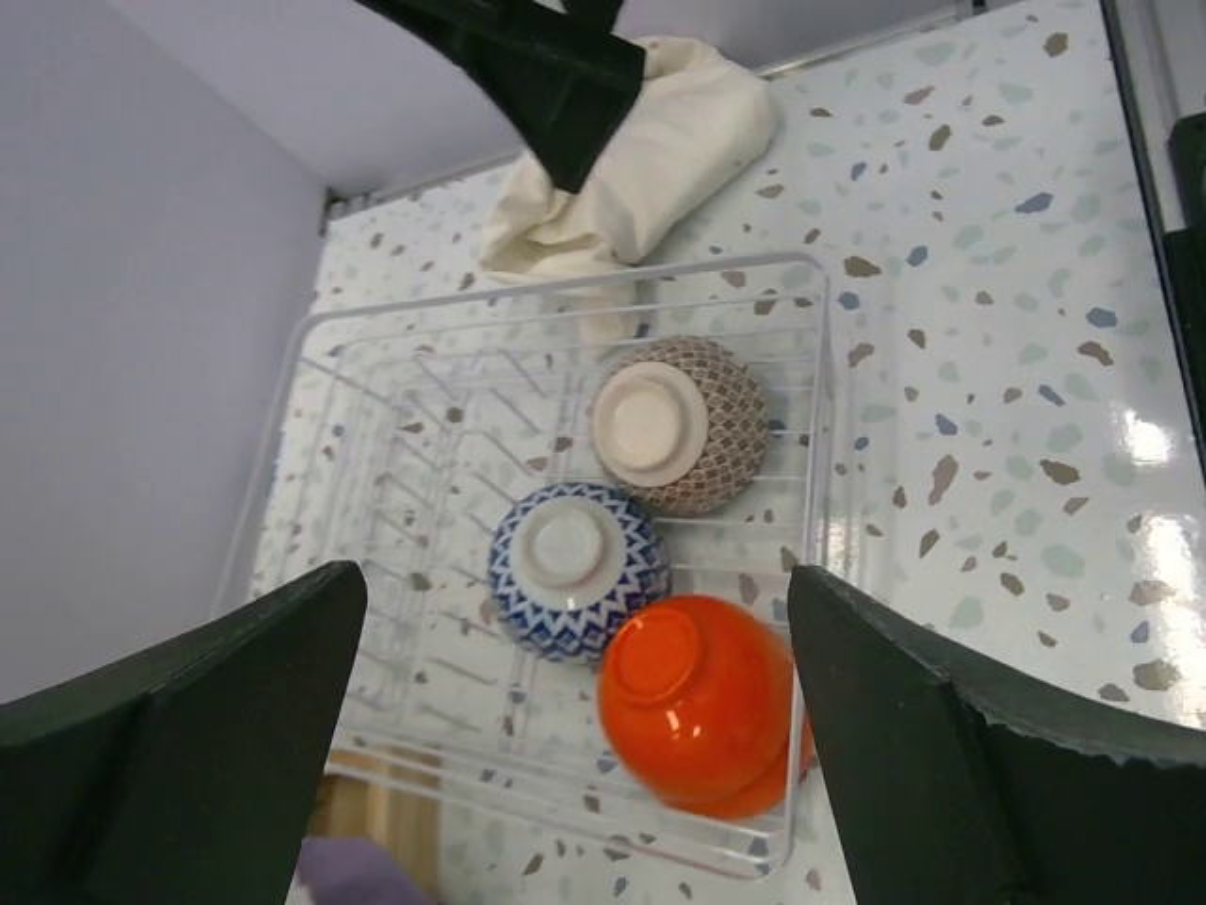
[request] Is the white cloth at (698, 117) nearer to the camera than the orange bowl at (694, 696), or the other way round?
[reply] the orange bowl
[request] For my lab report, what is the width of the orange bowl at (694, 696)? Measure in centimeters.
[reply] My estimate is 9.8 centimetres.
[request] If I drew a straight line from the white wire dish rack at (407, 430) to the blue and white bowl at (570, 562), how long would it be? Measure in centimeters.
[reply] It's about 28.2 centimetres.
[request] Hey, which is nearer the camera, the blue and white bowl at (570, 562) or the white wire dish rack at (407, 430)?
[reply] The blue and white bowl is nearer.
